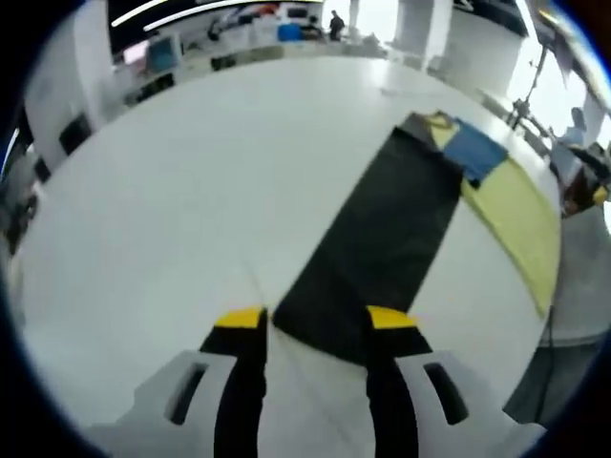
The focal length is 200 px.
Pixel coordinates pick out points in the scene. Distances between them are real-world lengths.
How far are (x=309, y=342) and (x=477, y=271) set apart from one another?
0.184m

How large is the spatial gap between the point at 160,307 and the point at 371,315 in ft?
0.558

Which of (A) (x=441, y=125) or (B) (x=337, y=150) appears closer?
(B) (x=337, y=150)

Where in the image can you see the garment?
(520, 215)

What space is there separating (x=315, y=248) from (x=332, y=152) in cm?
14.3

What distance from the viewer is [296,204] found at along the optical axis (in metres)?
0.199

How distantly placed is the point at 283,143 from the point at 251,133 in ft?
0.205

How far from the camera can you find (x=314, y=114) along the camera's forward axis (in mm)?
321

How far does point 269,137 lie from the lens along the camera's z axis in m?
0.271

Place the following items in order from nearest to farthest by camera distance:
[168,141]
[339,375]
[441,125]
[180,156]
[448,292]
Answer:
[339,375], [448,292], [180,156], [168,141], [441,125]

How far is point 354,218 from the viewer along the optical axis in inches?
7.48

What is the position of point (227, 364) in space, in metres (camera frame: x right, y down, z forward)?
(-0.033, 0.054, 0.059)

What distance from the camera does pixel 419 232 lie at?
0.183 metres

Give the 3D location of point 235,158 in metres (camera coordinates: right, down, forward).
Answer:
(-0.101, -0.084, 0.241)

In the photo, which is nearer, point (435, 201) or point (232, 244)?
point (232, 244)

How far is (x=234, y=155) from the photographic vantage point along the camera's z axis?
24.6cm

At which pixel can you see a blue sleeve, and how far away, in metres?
(474, 151), 0.298 metres

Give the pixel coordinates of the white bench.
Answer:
(162,220)

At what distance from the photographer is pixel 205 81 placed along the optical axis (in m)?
0.519

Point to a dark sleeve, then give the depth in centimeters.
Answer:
[382, 243], 17.5 centimeters

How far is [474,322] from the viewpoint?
5.08 inches
